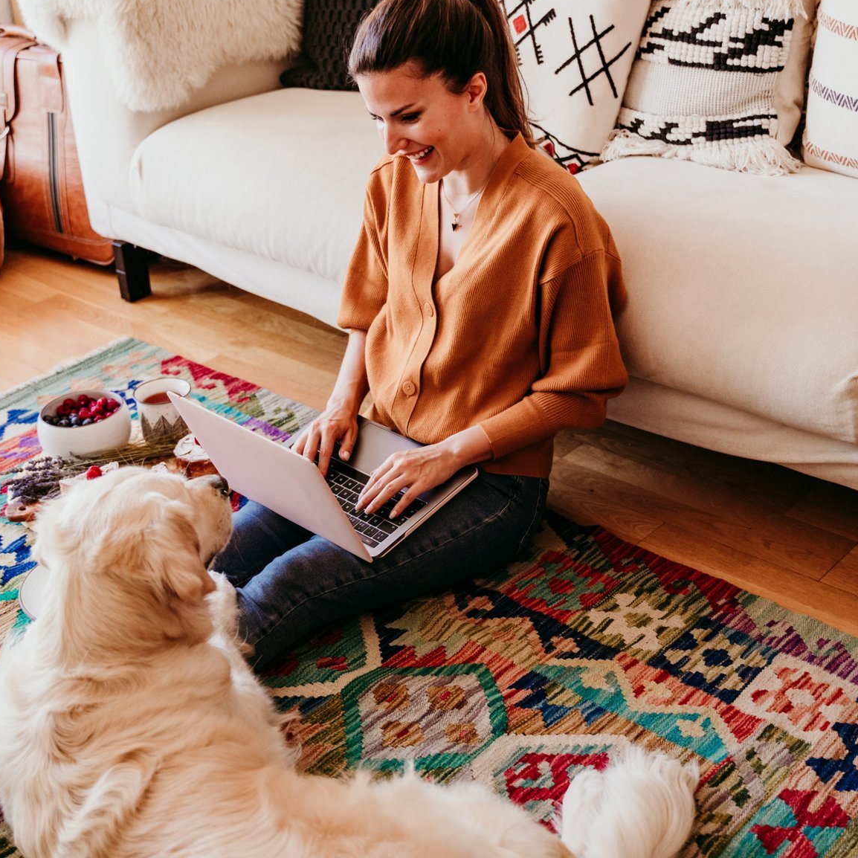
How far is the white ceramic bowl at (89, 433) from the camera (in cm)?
201.2
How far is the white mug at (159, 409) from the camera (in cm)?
208.2
